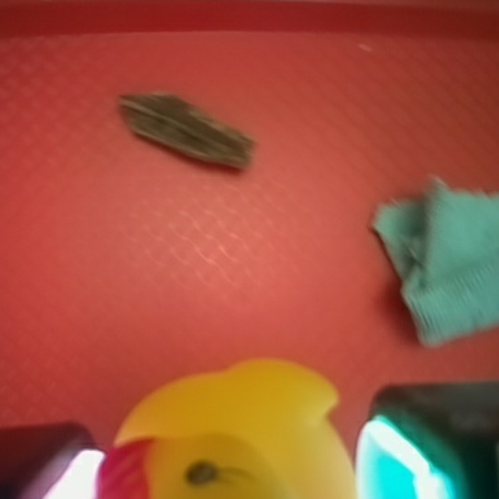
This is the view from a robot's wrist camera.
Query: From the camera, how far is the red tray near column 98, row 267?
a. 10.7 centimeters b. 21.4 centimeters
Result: b. 21.4 centimeters
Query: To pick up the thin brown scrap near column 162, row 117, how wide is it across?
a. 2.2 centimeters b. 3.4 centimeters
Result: a. 2.2 centimeters
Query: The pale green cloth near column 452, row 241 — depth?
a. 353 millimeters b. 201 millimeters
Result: b. 201 millimeters
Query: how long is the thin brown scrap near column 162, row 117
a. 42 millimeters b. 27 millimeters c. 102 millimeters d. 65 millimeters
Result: d. 65 millimeters
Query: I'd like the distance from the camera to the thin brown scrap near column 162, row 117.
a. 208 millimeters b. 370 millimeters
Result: a. 208 millimeters
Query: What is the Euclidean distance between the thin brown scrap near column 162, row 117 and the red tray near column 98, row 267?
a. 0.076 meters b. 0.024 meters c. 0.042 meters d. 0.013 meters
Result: a. 0.076 meters
